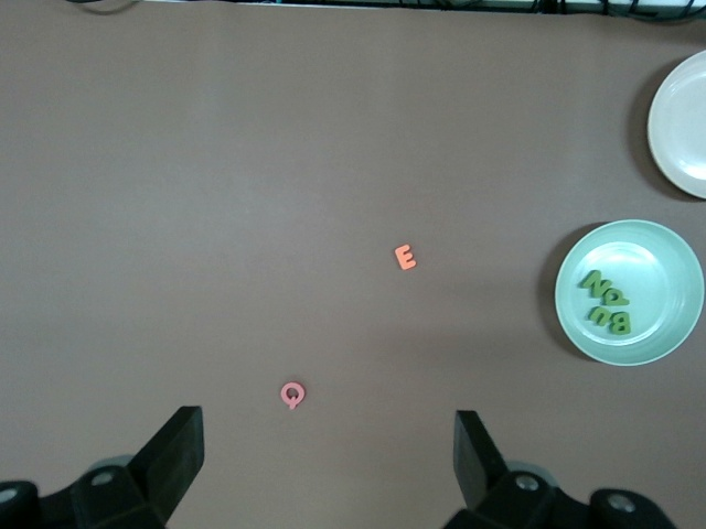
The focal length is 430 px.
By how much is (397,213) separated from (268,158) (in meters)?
0.196

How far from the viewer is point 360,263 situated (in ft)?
1.977

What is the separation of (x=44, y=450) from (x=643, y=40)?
1.032m

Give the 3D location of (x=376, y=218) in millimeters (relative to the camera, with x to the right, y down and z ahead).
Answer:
(28, -71, 599)

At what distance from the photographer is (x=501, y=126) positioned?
0.588 m

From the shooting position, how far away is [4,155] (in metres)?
0.605

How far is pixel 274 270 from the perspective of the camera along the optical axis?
23.86 inches

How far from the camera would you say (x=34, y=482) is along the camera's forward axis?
63.0 centimetres

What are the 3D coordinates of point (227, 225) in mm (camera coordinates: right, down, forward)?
(-182, -62, 604)

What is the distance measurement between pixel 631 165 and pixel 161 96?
0.662m

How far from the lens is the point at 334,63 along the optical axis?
1.930 ft

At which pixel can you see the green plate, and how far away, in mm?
[651,339], 587 mm

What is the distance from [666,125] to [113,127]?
0.765m

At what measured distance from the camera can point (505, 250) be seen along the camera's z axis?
0.597 m

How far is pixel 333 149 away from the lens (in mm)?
595
